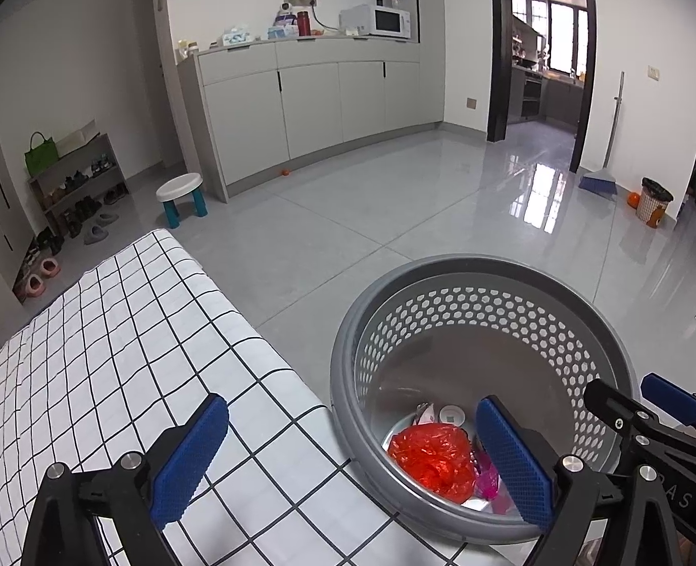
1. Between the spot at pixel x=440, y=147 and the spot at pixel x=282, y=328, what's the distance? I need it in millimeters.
The distance is about 1820 mm.
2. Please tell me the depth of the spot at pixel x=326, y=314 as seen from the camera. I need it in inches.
About 35.2 in.
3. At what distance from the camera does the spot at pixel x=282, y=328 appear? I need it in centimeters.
The spot at pixel x=282, y=328 sits about 86.7 cm away.
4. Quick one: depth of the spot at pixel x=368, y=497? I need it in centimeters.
15.4 cm.
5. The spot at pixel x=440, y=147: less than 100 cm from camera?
nope
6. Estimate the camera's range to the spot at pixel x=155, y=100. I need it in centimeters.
The spot at pixel x=155, y=100 sits about 199.3 cm away.
